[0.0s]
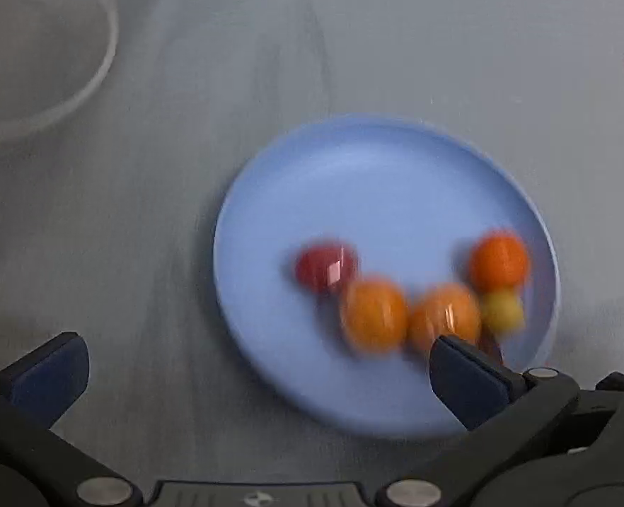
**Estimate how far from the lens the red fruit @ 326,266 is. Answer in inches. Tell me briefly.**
Roughly 10.9 inches from the viewpoint.

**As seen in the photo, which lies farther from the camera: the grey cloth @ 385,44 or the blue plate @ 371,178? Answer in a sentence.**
It's the grey cloth.

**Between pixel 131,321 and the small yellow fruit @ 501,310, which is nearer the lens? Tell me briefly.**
Closer: pixel 131,321

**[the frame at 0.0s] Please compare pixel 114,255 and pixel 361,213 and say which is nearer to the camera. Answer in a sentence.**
Pixel 114,255 is closer.

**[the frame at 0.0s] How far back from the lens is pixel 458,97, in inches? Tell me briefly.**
About 15.6 inches.

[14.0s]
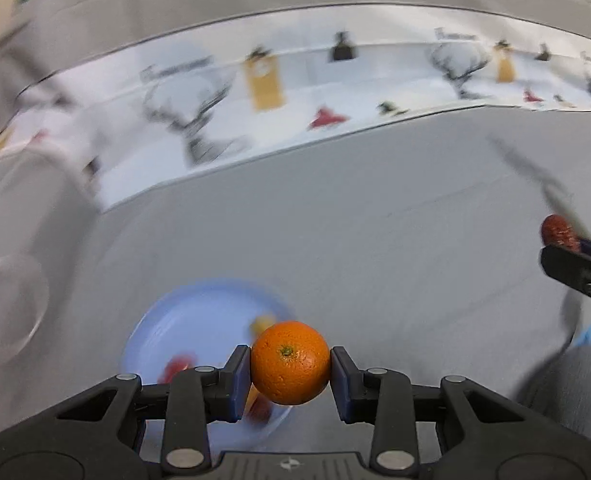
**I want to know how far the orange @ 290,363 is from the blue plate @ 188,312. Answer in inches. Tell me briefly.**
Just about 11.6 inches.

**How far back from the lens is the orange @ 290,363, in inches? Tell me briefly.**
Maybe 5.2 inches.

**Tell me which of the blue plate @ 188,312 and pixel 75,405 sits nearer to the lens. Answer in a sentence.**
Pixel 75,405 is nearer.

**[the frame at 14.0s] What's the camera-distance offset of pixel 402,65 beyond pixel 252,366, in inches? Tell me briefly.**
22.0 inches more distance.

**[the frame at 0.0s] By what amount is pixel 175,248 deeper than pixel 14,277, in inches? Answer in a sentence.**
I'd say 4.2 inches.

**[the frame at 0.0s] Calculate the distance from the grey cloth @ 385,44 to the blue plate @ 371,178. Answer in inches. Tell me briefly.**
Straight line: 6.3 inches.

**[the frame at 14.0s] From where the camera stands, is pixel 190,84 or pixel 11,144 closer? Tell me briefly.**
Closer: pixel 11,144

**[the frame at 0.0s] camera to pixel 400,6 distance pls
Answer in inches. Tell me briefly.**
17.9 inches, roughly.

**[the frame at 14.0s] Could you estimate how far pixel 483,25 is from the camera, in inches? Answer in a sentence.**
It's roughly 26.3 inches from the lens.

